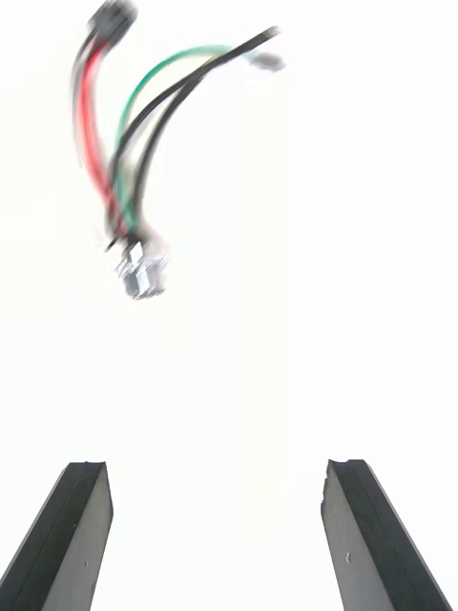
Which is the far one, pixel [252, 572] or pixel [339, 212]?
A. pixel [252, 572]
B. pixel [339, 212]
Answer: A. pixel [252, 572]
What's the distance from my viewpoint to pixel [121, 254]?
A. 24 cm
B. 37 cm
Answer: A. 24 cm
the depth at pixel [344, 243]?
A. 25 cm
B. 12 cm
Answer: A. 25 cm
